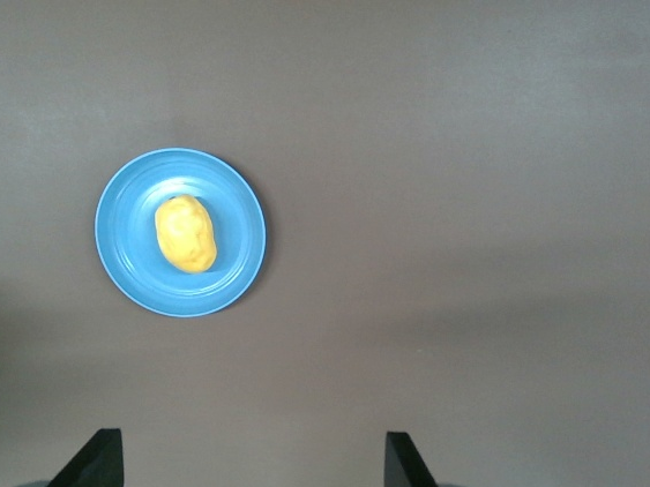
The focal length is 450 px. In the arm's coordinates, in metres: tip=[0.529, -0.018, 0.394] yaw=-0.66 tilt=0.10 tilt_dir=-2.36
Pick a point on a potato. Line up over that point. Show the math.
Potato: at (184, 224)
Spot straight below the gripper: (280, 259)
Error right in the image ~ -0.104 m
Error up in the image ~ 0.049 m
Image right, in the arm's axes = (cos(yaw), sin(yaw)) = (cos(-0.66), sin(-0.66)) = (0.790, -0.613)
Image up, in the arm's axes = (-sin(yaw), cos(yaw)) = (0.613, 0.790)
Move = error right * image right + error up * image up = -0.104 * (0.790, -0.613) + 0.049 * (0.613, 0.790) = (-0.052, 0.102) m
Target = tip + move = (0.529, -0.018) + (-0.052, 0.102) = (0.477, 0.084) m
Distance to move = sqrt((-0.052)**2 + 0.102**2) = 0.114 m
Lined up before the move (within 0.02 m)? 0.114 >= 0.02, so no
